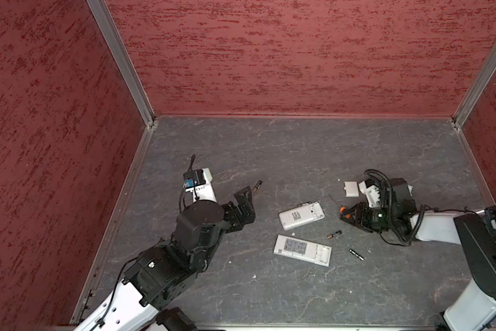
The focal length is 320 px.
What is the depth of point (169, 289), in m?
0.489
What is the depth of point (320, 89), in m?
1.168
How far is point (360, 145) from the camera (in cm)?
115.9
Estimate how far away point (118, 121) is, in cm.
107.0
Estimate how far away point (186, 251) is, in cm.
51.5
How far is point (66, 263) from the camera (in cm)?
81.9
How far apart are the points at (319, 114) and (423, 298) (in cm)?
71.5
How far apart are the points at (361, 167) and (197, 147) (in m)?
0.577
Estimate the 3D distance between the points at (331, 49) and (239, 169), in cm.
49.5
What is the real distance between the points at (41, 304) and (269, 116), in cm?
86.6
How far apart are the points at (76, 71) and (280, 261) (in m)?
0.741
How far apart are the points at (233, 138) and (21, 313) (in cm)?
72.2
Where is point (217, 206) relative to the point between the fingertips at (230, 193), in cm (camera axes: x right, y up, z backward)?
1.2, 0.5, 18.8
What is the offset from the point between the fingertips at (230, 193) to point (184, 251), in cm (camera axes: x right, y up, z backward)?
-3.4, -6.3, 21.5
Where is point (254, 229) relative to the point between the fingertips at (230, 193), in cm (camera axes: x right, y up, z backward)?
3.0, -13.6, -21.4
